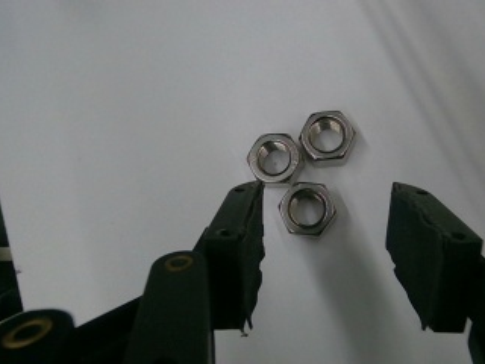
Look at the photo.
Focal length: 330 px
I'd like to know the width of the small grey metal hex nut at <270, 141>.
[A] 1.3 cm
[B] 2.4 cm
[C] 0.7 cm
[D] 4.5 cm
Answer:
B
